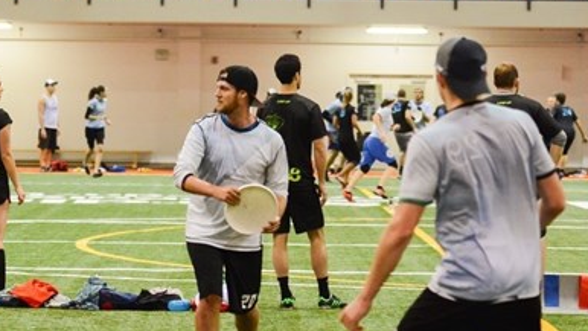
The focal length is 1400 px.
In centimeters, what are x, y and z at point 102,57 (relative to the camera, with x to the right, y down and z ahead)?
(-522, -296, 3802)

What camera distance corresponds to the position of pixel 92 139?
31634 millimetres

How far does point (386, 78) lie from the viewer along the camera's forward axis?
3834 centimetres

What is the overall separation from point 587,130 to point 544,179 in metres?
33.0

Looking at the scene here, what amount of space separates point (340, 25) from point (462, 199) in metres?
29.2

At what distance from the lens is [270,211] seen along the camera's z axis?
26.4 feet

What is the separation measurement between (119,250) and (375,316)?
564 cm

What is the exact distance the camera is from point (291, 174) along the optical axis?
459 inches

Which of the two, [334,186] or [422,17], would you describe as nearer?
[334,186]

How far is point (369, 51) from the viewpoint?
125 feet

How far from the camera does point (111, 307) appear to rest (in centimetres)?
1179

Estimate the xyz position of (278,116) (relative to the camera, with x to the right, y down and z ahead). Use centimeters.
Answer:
(-13, -41, 1168)

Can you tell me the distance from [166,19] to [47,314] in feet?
76.7

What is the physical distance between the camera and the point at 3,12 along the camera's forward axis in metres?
34.0

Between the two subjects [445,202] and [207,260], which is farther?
[207,260]

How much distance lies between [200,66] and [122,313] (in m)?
26.9

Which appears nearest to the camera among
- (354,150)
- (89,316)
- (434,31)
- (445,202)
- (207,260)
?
(445,202)

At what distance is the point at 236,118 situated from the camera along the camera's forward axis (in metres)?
8.52

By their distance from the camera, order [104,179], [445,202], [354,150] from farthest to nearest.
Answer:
1. [104,179]
2. [354,150]
3. [445,202]

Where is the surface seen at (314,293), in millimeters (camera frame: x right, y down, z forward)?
(189, 1184, 12985)

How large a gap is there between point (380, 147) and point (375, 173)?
36.8ft

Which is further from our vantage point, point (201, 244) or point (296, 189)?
point (296, 189)

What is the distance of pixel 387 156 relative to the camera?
24.7 meters
